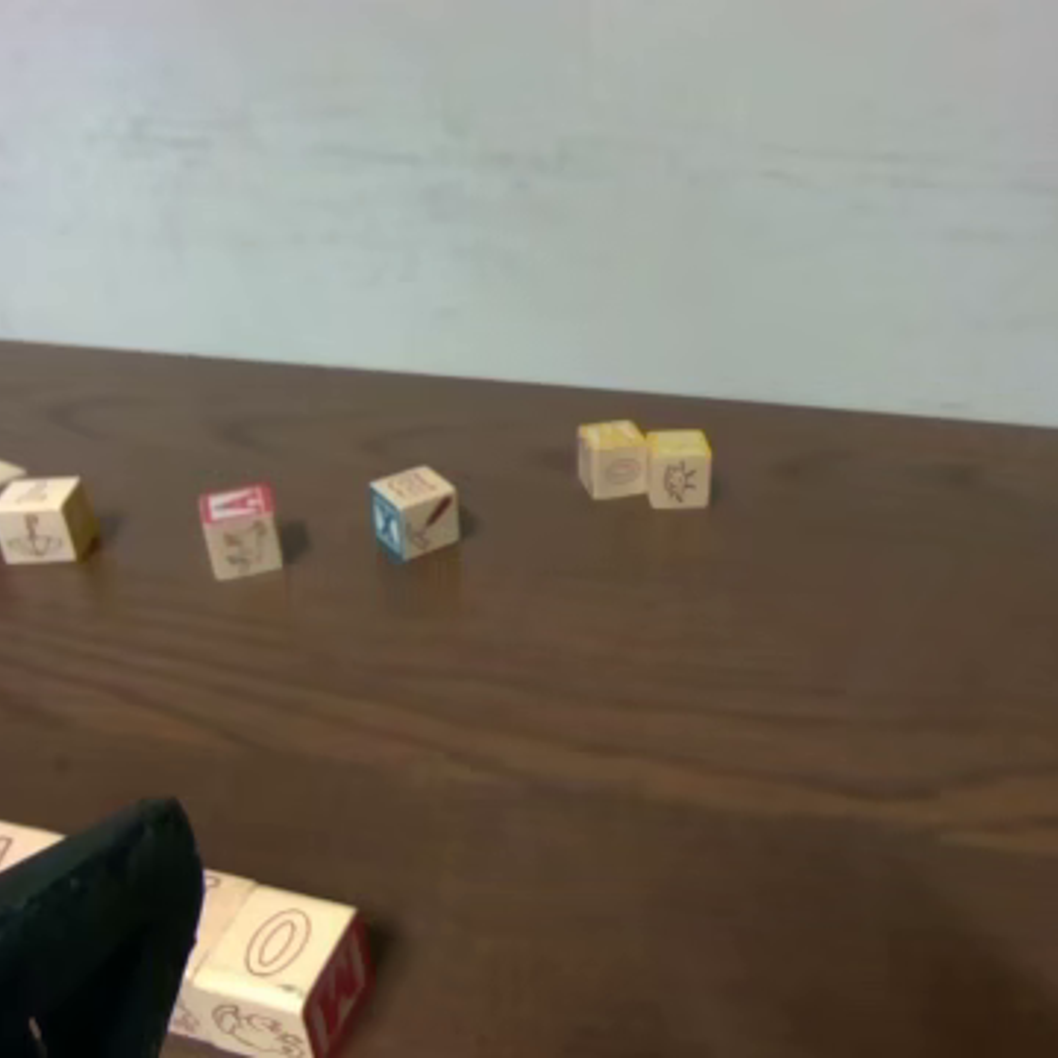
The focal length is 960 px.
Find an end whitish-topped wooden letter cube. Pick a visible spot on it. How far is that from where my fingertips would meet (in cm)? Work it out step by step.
Where the fingertips would meet: pixel (647, 875), depth ≈ 9.5 cm
End whitish-topped wooden letter cube: pixel (236, 512), depth ≈ 41.5 cm
Forward = object depth - fingertip depth = 41.5 - 9.5 = 32.0 cm
Right of the fingertips ≈ -18.0 cm
Down from the fingertips ≈ -4.0 cm
Total distance = √(forward² + right² + down²) = √(32.0² + (-18.0)² + (-4.0)²) = 36.9 cm
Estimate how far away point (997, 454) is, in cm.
54.9
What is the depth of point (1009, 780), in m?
0.331
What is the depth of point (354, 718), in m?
0.347
